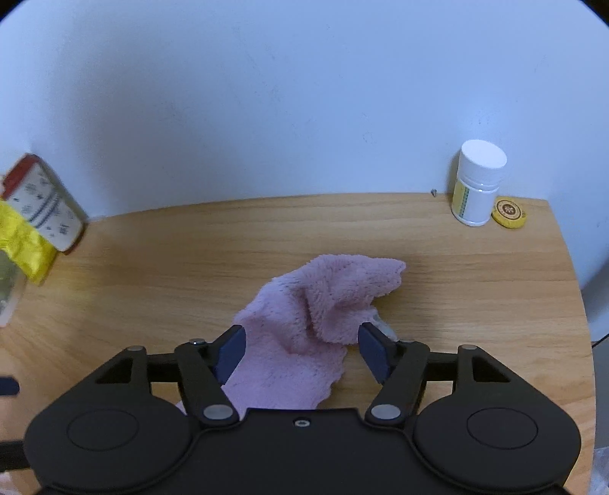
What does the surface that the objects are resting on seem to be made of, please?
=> It seems to be made of light-coloured wood.
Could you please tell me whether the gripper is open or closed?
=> It is open.
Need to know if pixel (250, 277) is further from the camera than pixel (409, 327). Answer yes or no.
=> yes
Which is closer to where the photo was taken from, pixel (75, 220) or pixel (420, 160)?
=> Pixel (420, 160), I think.
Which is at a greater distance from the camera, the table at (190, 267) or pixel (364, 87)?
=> The farther one is the table at (190, 267).
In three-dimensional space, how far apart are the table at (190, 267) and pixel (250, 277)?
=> My estimate is 0.08m.
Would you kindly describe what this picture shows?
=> A black two-fingered gripper is positioned over a wooden tabletop with a crumpled pink cloth between its fingers, a white bottle and a small round yellow item near the wall, and a few other items at the left edge.
